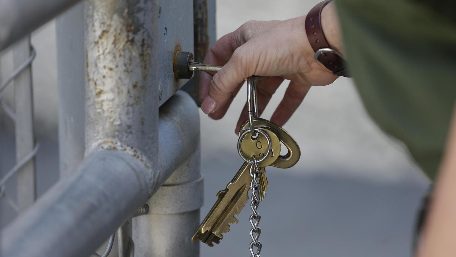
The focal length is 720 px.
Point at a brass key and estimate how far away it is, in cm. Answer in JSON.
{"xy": [237, 190], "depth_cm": 65.2}
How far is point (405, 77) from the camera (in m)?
0.438
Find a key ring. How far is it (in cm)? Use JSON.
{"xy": [252, 104], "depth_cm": 64.3}
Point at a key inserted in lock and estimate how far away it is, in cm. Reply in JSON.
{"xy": [190, 66], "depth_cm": 62.8}
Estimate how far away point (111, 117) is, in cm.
51.4
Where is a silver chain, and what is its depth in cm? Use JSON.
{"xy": [254, 212], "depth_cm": 62.1}
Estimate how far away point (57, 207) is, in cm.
43.3
